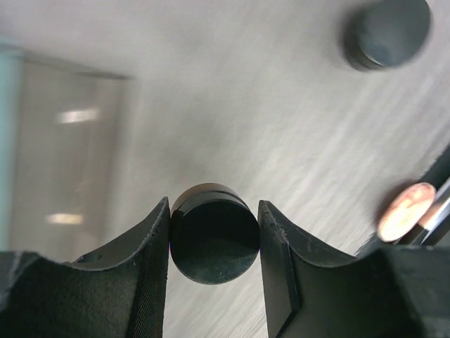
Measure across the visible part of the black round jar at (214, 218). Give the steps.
Real size ~ 5.0 cm
Edges: (214, 183), (214, 284)
Size in the image = 284 - 183 = 101 px
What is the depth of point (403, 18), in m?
0.17
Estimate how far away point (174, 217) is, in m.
0.14
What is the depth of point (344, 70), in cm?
20.9
